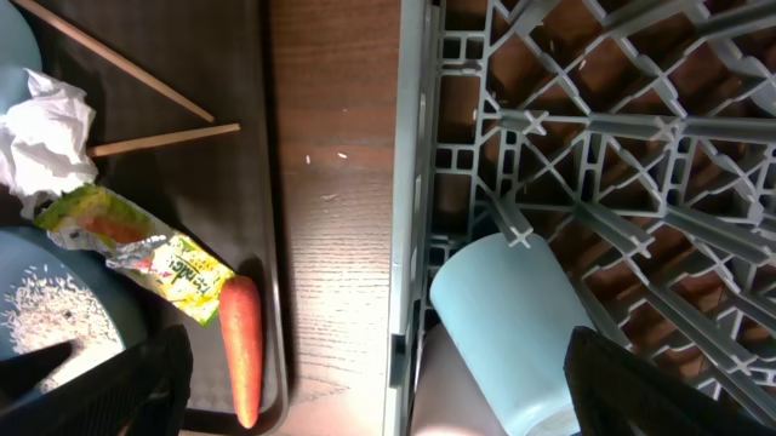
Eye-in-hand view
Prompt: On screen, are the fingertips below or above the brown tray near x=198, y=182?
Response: below

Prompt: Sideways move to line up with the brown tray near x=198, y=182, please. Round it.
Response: 6in to the left

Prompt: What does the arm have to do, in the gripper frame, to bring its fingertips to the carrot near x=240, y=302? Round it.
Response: 4in to the left / 4in down / 6in forward

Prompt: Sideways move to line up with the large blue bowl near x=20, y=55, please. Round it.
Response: 10in to the left

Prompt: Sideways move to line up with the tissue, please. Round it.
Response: 10in to the left

